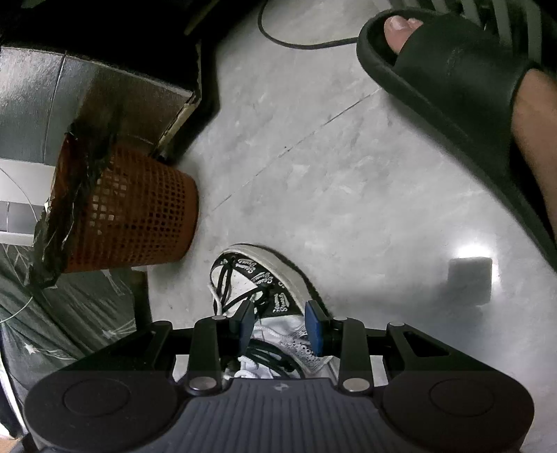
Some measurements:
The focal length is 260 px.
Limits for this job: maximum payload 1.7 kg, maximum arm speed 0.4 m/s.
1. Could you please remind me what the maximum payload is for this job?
1.7 kg
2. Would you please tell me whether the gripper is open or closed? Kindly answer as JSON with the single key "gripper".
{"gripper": "open"}
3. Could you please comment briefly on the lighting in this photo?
Fairly dim, with a bright reflection on the floor
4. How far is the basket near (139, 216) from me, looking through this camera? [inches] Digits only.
14.1
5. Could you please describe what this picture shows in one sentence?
A black gripper with blue-tipped fingers is over a black and white lace-up shoe on a smooth grey floor, with a reddish-brown basket to the left and a foot in a dark sandal at the upper right.
